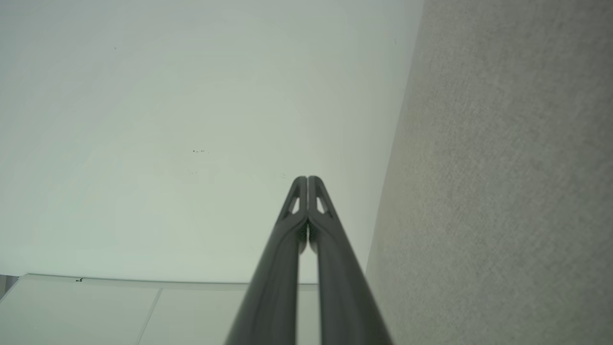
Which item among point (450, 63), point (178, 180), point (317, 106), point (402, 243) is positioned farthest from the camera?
point (178, 180)

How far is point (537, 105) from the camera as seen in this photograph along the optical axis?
132 mm

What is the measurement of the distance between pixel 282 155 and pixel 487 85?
1.838ft

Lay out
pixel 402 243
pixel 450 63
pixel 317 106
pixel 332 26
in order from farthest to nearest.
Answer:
pixel 317 106
pixel 332 26
pixel 402 243
pixel 450 63

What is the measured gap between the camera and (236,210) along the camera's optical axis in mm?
809

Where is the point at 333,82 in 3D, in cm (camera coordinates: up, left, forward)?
(21.5, -6.9, 57.4)

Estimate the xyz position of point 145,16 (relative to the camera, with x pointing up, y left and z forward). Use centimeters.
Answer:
(33.7, 35.1, 49.5)

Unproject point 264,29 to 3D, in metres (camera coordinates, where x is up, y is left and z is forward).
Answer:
(0.311, 0.090, 0.514)

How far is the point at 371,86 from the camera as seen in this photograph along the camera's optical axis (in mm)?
579

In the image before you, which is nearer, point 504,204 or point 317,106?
point 504,204

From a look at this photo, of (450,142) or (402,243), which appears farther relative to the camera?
(402,243)

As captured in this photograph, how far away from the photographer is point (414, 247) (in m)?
0.280

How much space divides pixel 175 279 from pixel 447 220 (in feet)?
3.828

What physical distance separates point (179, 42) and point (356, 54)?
409 mm

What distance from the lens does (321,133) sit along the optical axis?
65.0 centimetres

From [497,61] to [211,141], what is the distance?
650 millimetres

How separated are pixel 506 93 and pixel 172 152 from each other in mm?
754

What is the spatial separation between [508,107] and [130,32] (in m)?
0.690

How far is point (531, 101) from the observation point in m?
0.135

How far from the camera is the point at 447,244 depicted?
0.216 metres

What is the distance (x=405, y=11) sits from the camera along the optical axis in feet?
1.618

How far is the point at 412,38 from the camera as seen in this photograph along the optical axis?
0.515 metres
